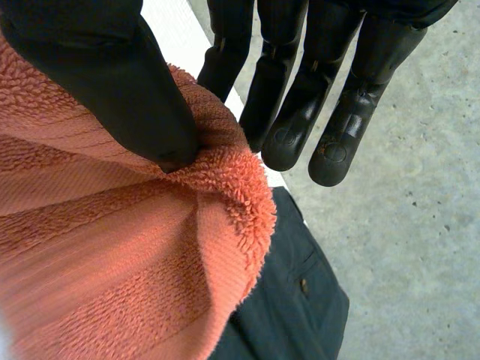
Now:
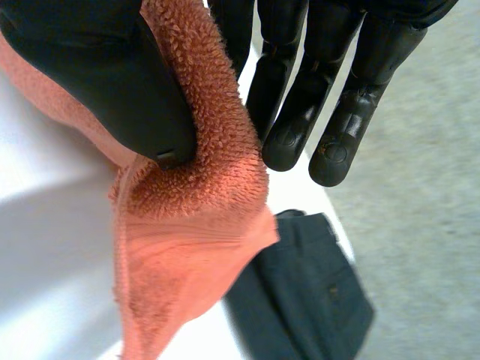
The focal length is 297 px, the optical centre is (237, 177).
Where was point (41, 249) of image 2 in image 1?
out of view
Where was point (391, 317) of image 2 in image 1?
[355, 302]
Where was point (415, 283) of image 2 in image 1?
[379, 262]
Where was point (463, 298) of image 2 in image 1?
[427, 273]
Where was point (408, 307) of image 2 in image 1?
[372, 288]
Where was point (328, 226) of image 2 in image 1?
[292, 202]
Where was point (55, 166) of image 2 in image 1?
out of view
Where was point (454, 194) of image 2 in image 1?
[417, 162]
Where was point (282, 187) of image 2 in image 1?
hidden
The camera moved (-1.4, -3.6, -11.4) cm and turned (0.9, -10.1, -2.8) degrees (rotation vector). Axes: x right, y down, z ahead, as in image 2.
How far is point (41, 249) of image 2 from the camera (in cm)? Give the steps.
In image 1: out of view, so can't triangulate
Estimated depth: about 21.9 cm
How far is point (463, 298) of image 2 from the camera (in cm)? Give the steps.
In image 1: (427, 273)
Lens distortion: small
Corrected for the turn = (427, 273) rotated by (-0.9, 10.1, 2.8) degrees = (506, 305)
Parallax in x = 506 - 463 = 43 px
Pixels from centre = 506 - 237 = 269 px
Depth = (focal length * move right - pixels from centre * move ahead) / parallax = (297 * (-1.4) - 269 * (-11.4)) / 43 = (-415.8 - (-3066.6)) / 43 = 2650.8 / 43 = 61.6 cm
